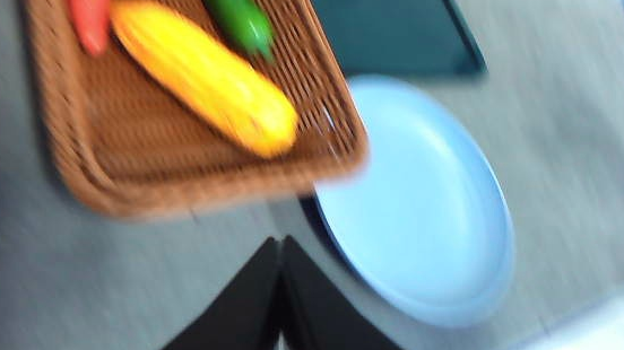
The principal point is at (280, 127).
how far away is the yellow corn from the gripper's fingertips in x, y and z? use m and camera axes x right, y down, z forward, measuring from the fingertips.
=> (-0.049, -0.061, 0.194)
